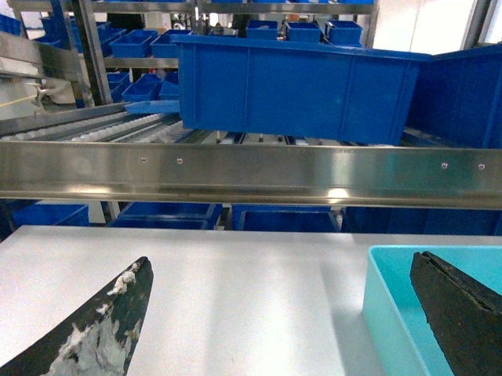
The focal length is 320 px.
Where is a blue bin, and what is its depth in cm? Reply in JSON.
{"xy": [353, 94], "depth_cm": 60.7}
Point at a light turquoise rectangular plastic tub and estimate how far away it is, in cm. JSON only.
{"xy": [406, 346], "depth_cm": 27.9}
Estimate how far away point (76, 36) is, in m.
1.123
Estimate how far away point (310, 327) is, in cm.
41.0
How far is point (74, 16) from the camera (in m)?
1.080
